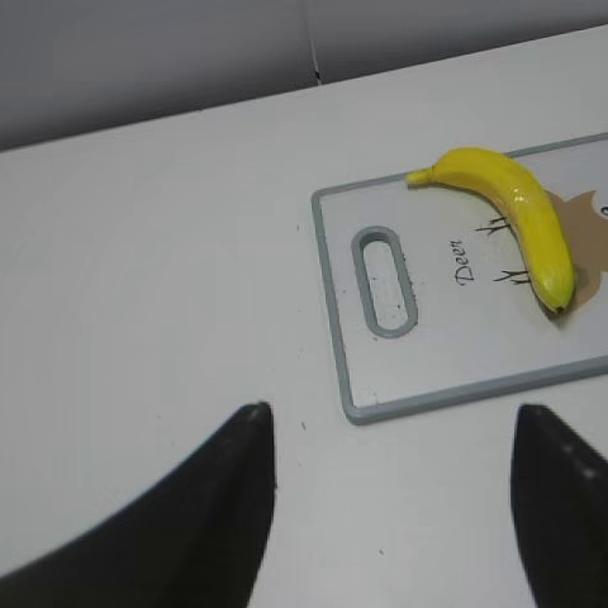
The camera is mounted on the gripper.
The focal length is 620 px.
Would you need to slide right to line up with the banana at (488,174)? yes
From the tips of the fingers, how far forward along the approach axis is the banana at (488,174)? approx. 40.6 cm
